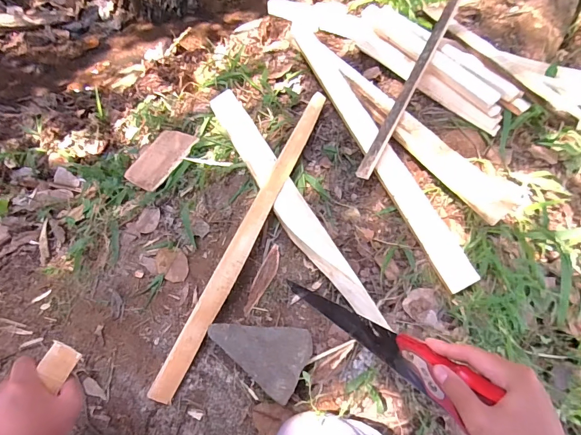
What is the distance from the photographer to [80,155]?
4.242 feet

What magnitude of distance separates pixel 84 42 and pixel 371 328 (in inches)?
87.20

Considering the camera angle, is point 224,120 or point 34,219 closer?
point 224,120

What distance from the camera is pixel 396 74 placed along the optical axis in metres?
0.926

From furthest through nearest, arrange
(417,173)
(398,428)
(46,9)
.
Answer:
1. (46,9)
2. (417,173)
3. (398,428)

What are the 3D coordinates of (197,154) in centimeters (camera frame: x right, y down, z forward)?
(-23.1, -15.6, 93.2)

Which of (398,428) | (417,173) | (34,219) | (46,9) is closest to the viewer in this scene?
(398,428)

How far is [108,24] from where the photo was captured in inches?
82.44

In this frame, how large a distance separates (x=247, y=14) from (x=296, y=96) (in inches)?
71.51

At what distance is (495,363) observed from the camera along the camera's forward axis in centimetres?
36.9

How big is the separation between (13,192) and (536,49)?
1.549 metres

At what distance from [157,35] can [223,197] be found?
1697 millimetres

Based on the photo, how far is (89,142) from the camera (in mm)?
1338

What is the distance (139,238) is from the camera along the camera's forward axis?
832mm

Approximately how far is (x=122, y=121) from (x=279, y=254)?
3.217 ft

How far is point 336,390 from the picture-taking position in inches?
26.76

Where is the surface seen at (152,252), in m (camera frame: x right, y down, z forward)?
(-0.299, 0.076, 0.809)

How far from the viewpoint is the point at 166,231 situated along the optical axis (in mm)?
837

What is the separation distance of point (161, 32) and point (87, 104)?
0.800 metres

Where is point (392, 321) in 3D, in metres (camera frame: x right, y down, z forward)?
(0.188, 0.191, 0.698)

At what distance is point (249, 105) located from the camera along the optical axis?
38.24 inches

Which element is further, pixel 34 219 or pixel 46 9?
pixel 46 9
